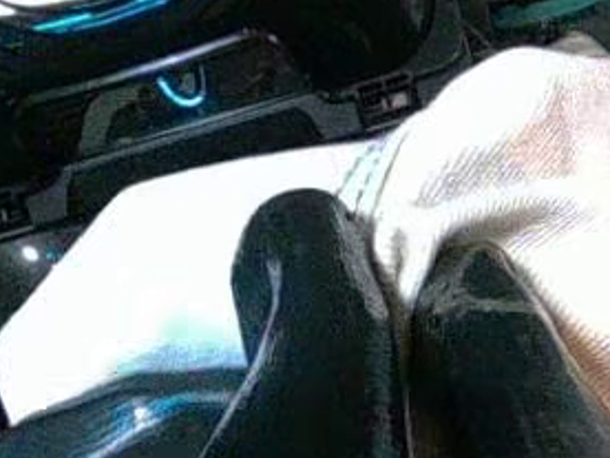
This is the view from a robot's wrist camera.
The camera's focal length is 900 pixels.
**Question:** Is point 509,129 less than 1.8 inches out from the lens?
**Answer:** No

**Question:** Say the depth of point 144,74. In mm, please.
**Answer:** Estimated at 712 millimeters.

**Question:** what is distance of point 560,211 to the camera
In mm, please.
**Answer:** The camera is 98 millimeters from point 560,211.

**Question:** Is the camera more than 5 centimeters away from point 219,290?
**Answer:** Yes

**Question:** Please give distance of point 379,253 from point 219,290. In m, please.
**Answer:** Best guess: 0.033 meters.

